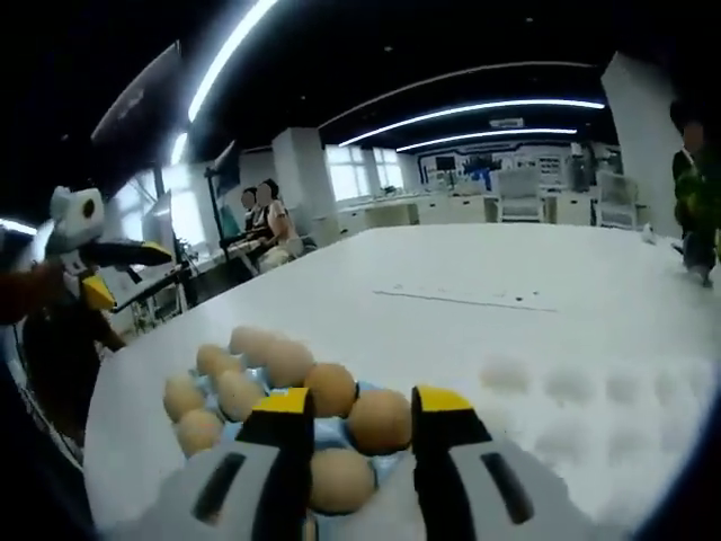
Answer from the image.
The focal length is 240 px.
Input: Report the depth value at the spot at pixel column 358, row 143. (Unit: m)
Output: 5.543 m.
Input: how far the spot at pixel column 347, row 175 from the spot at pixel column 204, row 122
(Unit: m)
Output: 3.679 m.
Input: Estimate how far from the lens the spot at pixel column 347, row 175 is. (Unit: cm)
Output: 546.2 cm.
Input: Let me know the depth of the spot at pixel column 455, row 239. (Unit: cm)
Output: 63.1 cm.
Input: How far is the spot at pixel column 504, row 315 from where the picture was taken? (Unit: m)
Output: 0.252 m.
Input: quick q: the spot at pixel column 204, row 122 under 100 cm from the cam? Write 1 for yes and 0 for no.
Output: 0
